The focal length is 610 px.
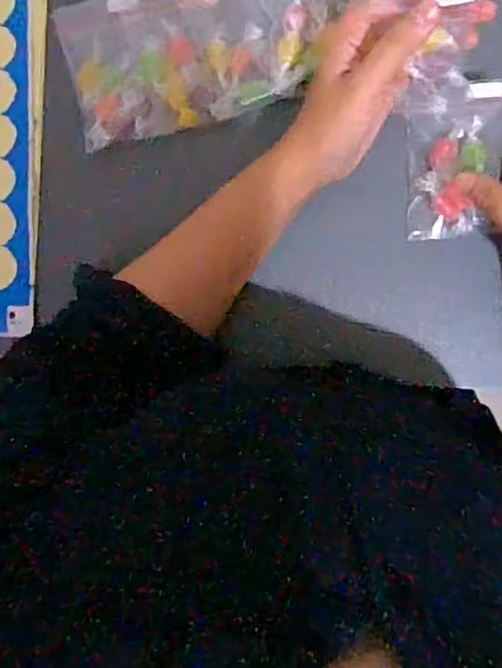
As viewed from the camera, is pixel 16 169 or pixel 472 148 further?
pixel 16 169

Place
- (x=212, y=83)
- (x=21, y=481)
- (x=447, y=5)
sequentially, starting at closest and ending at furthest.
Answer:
(x=447, y=5) → (x=21, y=481) → (x=212, y=83)

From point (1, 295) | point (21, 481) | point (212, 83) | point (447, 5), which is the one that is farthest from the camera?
point (1, 295)

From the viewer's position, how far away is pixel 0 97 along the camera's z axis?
408 mm

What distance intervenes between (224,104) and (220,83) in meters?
0.013

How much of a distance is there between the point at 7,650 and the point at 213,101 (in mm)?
335

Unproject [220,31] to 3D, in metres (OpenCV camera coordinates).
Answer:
(-0.020, -0.193, 0.377)

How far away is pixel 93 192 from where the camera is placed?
15.68 inches

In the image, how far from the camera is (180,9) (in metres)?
0.382

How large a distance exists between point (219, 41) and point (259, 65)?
31 mm

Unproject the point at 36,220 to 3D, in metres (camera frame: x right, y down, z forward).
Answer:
(-0.147, -0.078, 0.410)

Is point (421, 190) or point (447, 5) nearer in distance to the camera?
point (447, 5)

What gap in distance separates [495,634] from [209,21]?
401 millimetres

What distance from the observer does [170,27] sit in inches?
15.05

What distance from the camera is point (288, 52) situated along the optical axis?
37.2cm

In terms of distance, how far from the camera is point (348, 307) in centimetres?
42.7

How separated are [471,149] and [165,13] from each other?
21.4 centimetres

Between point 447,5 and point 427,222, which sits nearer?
point 447,5

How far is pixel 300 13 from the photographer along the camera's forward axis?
0.373 m

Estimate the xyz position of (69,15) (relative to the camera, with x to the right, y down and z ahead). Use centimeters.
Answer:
(-12.1, -21.3, 39.3)

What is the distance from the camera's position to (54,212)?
406 millimetres

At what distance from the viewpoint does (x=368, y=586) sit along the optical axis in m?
0.379

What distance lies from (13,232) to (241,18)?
207 millimetres
